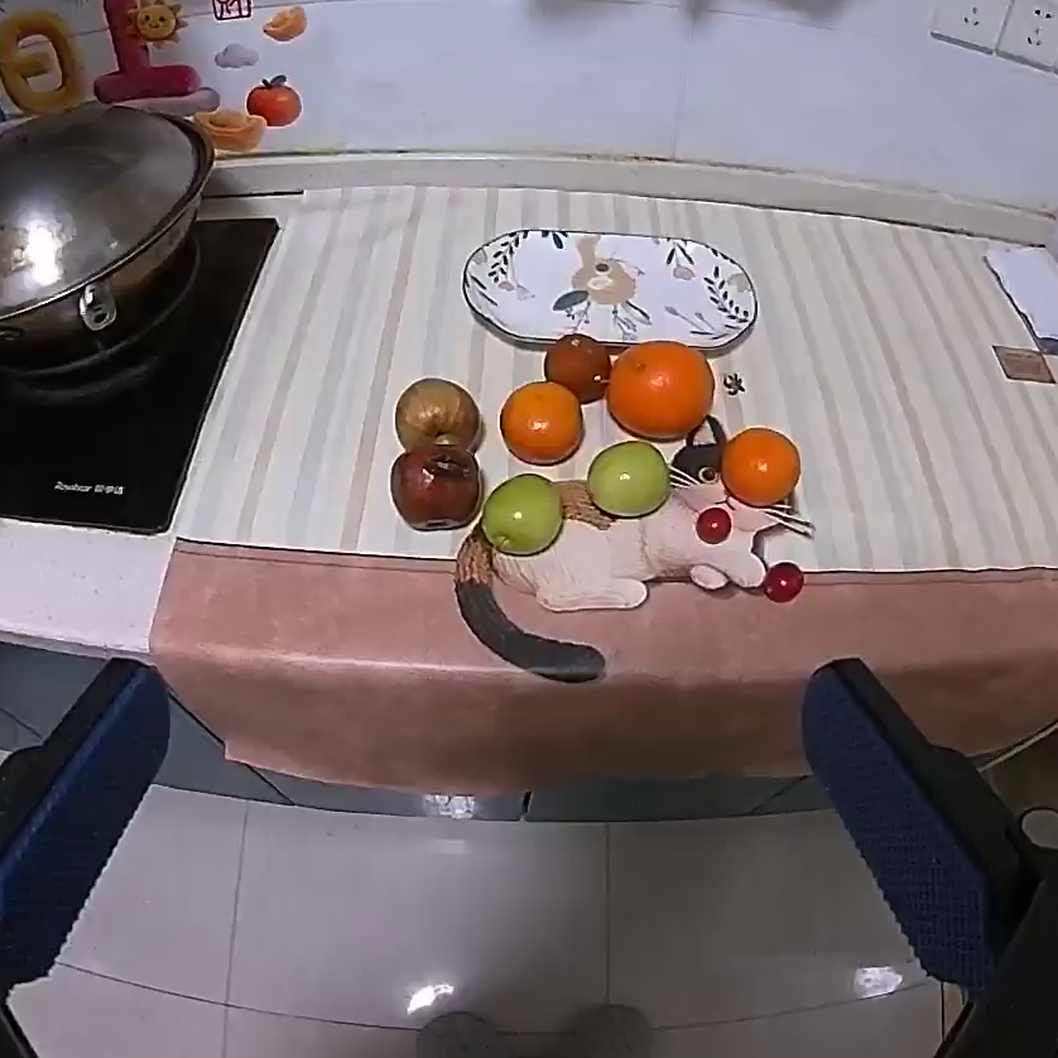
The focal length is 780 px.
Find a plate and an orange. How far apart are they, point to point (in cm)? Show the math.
Plate: pixel (535, 284), depth: about 73.2 cm
Orange: pixel (662, 386), depth: about 58.5 cm
Difference in the image plane: about 13.8 cm
Depth difference = 73.2 - 58.5 = 14.7 cm
Total distance = sqrt(difference in the image plane^2 + depth difference^2) = sqrt(13.8^2 + 14.7^2) = 20.2 cm
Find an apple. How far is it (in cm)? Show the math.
Location: (522, 518)
Edges: (482, 513), (562, 513)
Apparent size = 562 - 482 = 80 px
Actual size: about 5.6 cm
Depth = focal length * actual size / apparent size = 780 * 5.6 / 80 = 54.6 cm
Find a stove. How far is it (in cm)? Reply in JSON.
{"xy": [100, 450], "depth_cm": 61.6}
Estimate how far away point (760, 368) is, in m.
0.67
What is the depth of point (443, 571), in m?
0.55
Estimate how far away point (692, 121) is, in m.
0.77
